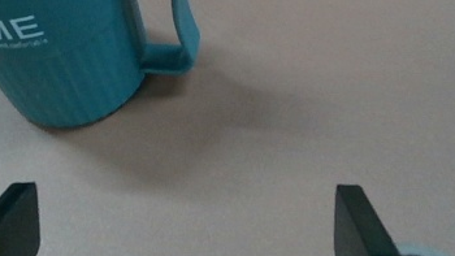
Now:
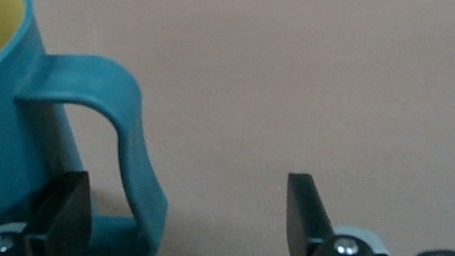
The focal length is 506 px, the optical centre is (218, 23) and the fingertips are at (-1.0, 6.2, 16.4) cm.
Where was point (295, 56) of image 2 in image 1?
out of view
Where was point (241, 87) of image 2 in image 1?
out of view
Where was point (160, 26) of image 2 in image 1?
out of view
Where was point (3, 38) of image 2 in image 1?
out of view
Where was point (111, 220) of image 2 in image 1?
[160, 45]
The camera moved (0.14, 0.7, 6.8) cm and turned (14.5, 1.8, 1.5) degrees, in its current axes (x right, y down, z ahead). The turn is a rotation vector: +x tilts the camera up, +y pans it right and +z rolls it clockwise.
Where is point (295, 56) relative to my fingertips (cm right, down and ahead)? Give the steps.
Same point in image 1: out of view, so can't triangulate
Depth by eye ≈ 26.8 cm
Right of the camera = (x - centre x) × depth / focal length = (295 - 218) × 26.8 / 506 = 4.1 cm
Down from the camera = (y - centre y) × depth / focal length = (56 - 23) × 26.8 / 506 = 1.7 cm
Offset = (right, down, depth) - fingertips = (4.1, 1.7, 26.8) - (-1.0, 6.2, 16.4) = (5.1, -4.5, 10.4) cm
Is that point where the fingertips would close? no
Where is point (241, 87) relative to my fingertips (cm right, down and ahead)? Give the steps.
Same point in image 1: out of view, so can't triangulate
Depth by eye ≈ 25.1 cm
Right of the camera = (x - centre x) × depth / focal length = (241 - 218) × 25.1 / 506 = 1.1 cm
Down from the camera = (y - centre y) × depth / focal length = (87 - 23) × 25.1 / 506 = 3.2 cm
Offset = (right, down, depth) - fingertips = (1.1, 3.2, 25.1) - (-1.0, 6.2, 16.4) = (2.1, -3.0, 8.7) cm
Is that point where the fingertips would close? no
